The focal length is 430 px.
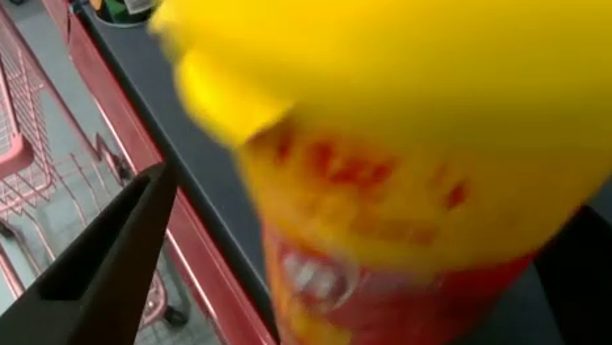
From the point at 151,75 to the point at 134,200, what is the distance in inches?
10.30

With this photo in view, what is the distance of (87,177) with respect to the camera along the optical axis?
133.0 cm

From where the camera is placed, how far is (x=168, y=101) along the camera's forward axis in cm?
32.1

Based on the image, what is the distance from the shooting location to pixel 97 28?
14.80 inches

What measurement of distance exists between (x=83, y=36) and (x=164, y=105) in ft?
0.43

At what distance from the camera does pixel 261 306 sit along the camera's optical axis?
0.755ft

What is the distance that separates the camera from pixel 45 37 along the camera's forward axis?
1.99m

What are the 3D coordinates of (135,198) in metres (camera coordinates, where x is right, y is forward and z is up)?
(-0.040, 0.103, -0.006)

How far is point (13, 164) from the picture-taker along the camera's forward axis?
567 mm

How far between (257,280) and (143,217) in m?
0.14

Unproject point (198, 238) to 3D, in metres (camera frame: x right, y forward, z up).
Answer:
(-0.065, 0.263, -0.040)

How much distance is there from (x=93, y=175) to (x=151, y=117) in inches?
45.72

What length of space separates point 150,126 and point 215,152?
63 mm

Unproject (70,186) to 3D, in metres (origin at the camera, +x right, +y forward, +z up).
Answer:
(-0.721, 1.326, -0.046)

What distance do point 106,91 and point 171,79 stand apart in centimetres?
5.8

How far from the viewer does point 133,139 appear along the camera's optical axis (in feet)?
1.05

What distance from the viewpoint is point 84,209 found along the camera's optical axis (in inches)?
50.50

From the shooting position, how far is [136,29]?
37.4 centimetres
